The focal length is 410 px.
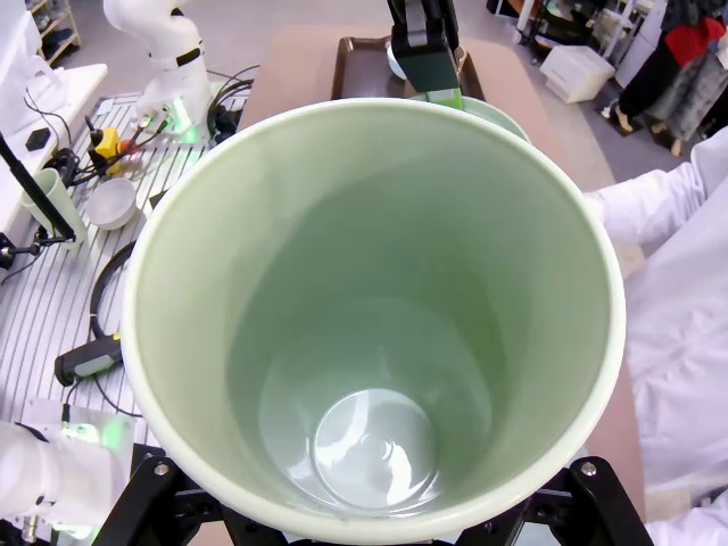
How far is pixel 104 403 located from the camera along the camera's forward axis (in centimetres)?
54.7

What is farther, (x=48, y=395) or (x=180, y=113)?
(x=180, y=113)

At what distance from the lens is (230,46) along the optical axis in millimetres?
2235

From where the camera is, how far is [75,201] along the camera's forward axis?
72.3cm

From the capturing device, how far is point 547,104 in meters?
2.255

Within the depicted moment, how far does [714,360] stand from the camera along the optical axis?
34.2 centimetres

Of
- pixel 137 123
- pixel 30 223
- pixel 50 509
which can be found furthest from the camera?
pixel 137 123

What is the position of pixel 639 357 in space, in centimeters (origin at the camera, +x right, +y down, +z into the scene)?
(36.5, 10.2, 46.8)

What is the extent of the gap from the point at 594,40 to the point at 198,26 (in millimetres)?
3010

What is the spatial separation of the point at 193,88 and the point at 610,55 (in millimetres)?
3171

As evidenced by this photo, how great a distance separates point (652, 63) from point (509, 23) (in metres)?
1.450

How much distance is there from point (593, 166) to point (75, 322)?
2372 mm

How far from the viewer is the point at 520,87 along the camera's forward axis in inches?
30.95

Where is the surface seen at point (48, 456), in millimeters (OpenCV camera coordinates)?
(-366, 199, 337)

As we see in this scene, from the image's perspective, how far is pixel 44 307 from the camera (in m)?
0.613

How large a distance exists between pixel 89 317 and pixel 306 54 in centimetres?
67.8

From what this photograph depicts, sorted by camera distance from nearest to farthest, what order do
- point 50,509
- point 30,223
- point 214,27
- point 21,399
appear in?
point 50,509 < point 21,399 < point 30,223 < point 214,27

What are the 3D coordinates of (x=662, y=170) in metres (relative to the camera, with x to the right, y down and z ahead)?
(1.876, -0.719, 2.106)

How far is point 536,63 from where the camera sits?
250.8cm

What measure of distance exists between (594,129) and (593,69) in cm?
38.2

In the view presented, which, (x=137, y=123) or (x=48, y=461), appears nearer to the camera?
(x=48, y=461)

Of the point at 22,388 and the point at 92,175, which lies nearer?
the point at 22,388

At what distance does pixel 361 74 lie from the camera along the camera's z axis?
74.4 cm
